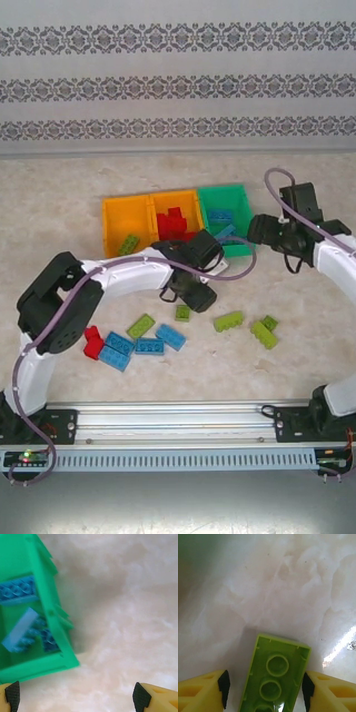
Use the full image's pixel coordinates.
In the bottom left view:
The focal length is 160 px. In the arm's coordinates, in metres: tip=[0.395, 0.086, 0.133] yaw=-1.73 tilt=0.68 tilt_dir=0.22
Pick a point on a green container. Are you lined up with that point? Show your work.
Green container: at (62, 664)
Going straight down, the gripper lands at: (101, 673)
Offset right in the picture ~ -0.040 m
Offset up in the picture ~ 0.013 m
Picture right, in the arm's axes = (cos(yaw), sin(yaw)) = (cos(-1.73), sin(-1.73)) = (-0.159, -0.987)
Picture up, in the arm's axes = (-sin(yaw), cos(yaw)) = (0.987, -0.159)
Move = offset right * picture right + offset up * picture up = -0.040 * (-0.159, -0.987) + 0.013 * (0.987, -0.159) = (0.019, 0.037) m
Target = tip + move = (0.395, 0.086) + (0.019, 0.037) = (0.414, 0.123) m
Distance to move = sqrt(0.019**2 + 0.037**2) = 0.042 m
Lined up (within 0.02 m)? 0.042 >= 0.02, so no
